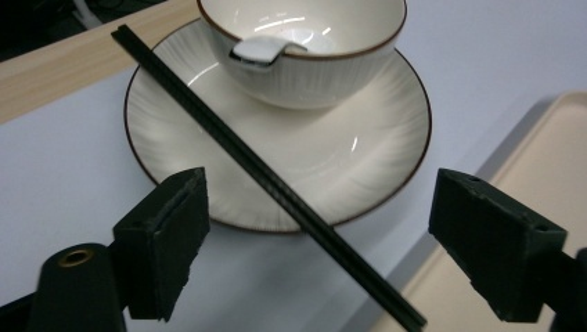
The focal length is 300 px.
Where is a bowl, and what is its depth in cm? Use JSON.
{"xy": [294, 33], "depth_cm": 20.7}
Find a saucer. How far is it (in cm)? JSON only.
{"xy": [345, 151], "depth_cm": 19.3}
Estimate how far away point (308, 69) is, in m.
0.141
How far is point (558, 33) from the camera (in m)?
0.295
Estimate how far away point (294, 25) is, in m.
0.209
